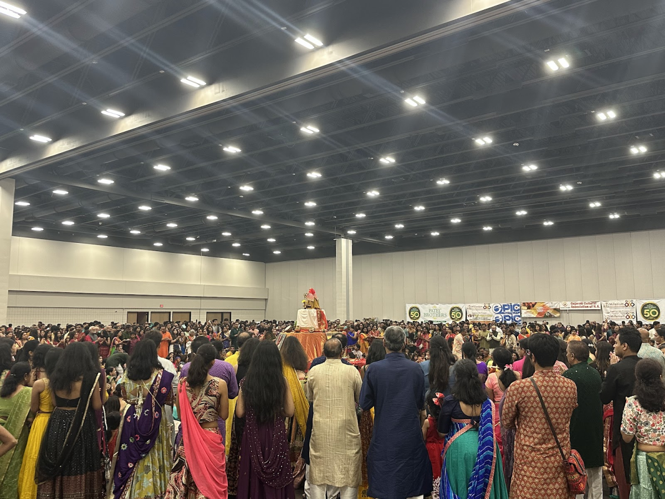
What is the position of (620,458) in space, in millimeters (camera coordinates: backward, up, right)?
(-3871, -1656, 2289)

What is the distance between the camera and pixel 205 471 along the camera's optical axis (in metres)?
3.39

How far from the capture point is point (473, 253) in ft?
83.7

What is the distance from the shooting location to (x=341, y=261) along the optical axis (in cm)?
2373

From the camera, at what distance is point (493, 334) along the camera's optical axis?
1408 centimetres

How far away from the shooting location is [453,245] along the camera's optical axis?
26.1 metres

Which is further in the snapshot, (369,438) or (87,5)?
(87,5)

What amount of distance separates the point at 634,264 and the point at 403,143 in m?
15.1

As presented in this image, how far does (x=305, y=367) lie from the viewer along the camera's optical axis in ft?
13.8

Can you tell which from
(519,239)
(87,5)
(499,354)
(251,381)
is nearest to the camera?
(251,381)

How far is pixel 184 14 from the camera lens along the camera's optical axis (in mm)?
6660

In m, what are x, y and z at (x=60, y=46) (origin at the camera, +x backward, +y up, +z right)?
(-7.40, 3.08, -4.12)

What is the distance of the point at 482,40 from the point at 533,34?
2.36 ft

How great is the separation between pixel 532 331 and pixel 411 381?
497 inches

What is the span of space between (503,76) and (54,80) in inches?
312

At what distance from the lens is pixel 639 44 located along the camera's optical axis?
7645 millimetres

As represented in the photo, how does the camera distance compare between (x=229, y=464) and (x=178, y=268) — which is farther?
(x=178, y=268)

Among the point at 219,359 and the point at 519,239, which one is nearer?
the point at 219,359

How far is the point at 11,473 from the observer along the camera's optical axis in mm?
3564

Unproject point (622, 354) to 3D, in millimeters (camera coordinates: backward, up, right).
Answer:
(-4234, -907, 2513)

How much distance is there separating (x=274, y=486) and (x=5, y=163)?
1274cm

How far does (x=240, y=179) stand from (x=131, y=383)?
11867mm

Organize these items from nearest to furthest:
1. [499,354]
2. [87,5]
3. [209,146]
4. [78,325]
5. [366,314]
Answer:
[499,354] < [87,5] < [209,146] < [78,325] < [366,314]
